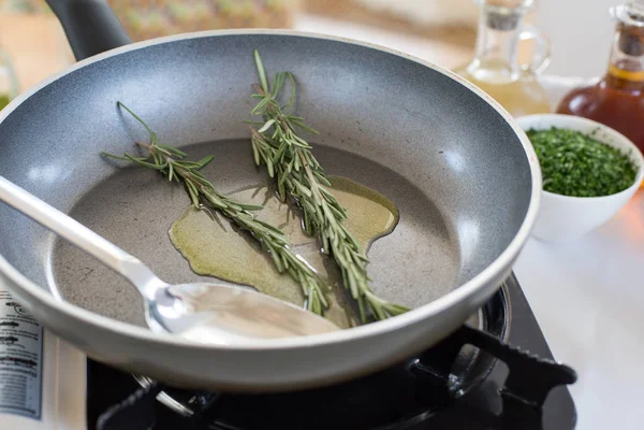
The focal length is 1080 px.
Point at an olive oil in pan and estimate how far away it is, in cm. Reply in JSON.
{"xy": [258, 267], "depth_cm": 52.7}
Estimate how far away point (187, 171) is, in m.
0.573
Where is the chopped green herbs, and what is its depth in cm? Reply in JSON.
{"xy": [581, 163], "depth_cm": 60.7}
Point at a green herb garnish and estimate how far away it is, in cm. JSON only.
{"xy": [309, 188], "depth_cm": 56.0}
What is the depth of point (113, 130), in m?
0.598
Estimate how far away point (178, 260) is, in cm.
52.9
